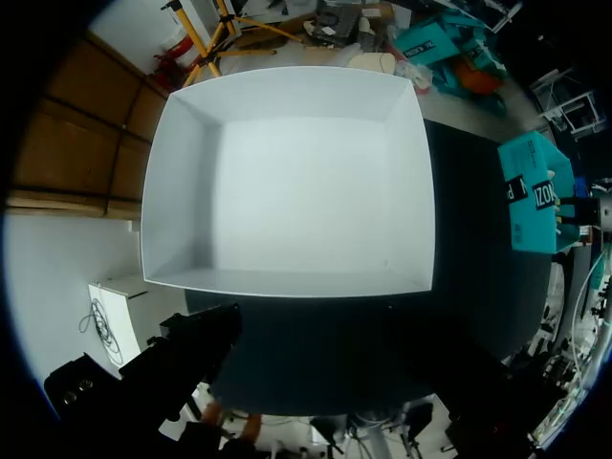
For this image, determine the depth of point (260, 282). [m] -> 0.260 metres
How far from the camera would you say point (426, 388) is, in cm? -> 33.3 centimetres
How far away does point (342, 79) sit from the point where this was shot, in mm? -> 225 millimetres
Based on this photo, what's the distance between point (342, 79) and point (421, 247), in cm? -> 25.7 centimetres
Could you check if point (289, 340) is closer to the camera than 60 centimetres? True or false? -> true
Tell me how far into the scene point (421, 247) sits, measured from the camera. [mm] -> 232 millimetres
